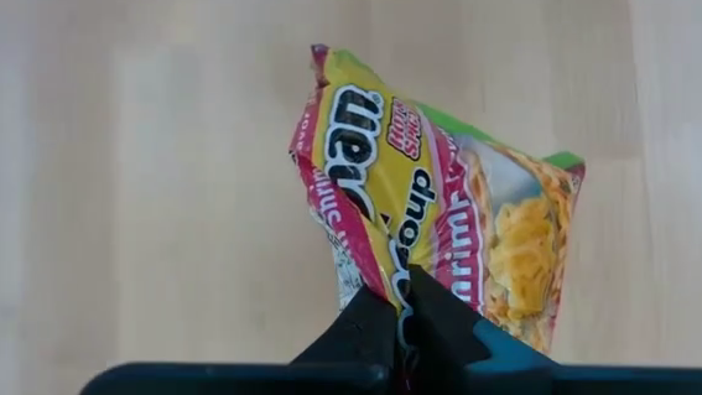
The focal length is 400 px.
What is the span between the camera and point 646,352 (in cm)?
20.3

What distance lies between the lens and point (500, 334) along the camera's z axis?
66 mm

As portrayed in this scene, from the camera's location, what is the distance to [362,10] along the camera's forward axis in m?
0.22

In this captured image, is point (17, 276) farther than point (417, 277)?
Yes

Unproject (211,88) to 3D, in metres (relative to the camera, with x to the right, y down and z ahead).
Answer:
(-0.075, -0.059, 0.219)

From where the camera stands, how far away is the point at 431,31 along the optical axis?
217 mm

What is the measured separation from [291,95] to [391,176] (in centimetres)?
13.0

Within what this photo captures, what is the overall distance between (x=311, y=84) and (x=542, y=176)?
0.431 ft

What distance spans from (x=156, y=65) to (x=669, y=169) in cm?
28.3

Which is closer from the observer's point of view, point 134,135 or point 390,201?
point 390,201

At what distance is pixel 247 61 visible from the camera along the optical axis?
0.22m

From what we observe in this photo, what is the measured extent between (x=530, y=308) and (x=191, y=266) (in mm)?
163

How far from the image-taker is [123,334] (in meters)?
0.20

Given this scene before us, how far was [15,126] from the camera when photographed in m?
0.22

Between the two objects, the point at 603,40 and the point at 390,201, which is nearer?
the point at 390,201

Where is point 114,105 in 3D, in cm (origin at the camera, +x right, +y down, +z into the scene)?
(-12.7, -4.9, 21.7)

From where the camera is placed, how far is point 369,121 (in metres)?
0.11

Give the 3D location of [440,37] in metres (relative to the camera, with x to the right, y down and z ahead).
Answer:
(0.048, -0.086, 0.217)

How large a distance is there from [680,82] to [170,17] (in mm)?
280

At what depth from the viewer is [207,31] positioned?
0.727ft

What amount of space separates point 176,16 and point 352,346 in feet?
0.72
